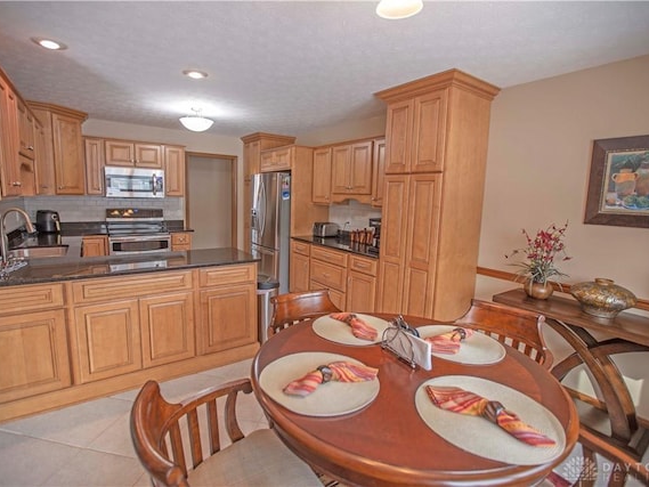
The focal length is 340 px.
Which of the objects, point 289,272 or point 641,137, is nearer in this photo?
point 641,137

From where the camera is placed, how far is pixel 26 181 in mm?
3150

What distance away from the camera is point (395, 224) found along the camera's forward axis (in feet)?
10.1

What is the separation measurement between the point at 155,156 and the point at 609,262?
5.15 meters

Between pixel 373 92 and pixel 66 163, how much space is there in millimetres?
3760

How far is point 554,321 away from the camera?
2297 mm

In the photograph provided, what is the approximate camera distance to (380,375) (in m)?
1.20

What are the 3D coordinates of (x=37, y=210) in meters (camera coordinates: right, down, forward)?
(-3.70, -0.42, 4.42)

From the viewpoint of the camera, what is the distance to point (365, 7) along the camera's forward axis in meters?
1.72

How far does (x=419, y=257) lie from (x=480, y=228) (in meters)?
0.65

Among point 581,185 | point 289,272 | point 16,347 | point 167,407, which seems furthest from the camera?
point 289,272

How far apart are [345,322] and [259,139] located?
13.7 ft

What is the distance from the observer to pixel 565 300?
2.43m

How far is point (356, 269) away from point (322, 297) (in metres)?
1.51

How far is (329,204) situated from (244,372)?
2.53 m

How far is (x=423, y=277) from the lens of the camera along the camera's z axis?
2.86m

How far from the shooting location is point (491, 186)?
2.95 meters

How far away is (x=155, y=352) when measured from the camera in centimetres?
250

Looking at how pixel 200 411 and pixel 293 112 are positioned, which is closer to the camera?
pixel 200 411

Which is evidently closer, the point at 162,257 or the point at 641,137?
the point at 641,137

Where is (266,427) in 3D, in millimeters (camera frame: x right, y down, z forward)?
(-362, 1141, 2133)

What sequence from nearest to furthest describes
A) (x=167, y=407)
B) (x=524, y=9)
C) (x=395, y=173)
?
1. (x=167, y=407)
2. (x=524, y=9)
3. (x=395, y=173)

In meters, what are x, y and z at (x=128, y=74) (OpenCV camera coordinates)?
(-1.59, -1.37, 2.78)
